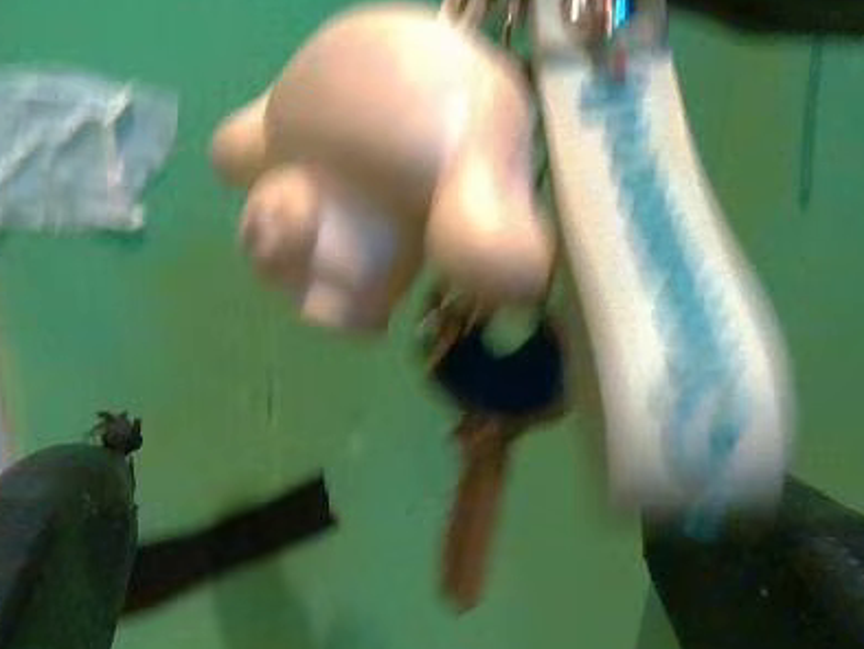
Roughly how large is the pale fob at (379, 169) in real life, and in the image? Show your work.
True size ≈ 3.2 cm
Opposite edges: (352, 9), (401, 298)
Apparent size = √((401 − 352)² + (298 − 9)²) = 293 px
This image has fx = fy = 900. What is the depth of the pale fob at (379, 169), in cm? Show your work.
Distance from the camera = focal length × true size ÷ apparent size = 900 × 3.2 ÷ 293 = 9.8 cm
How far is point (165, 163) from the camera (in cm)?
16.2
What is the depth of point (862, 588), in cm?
6.7
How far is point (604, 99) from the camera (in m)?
0.087
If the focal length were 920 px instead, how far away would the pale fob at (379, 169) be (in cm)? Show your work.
Distance from the camera = focal length × true size ÷ apparent size = 920 × 3.2 ÷ 293 = 10.0 cm
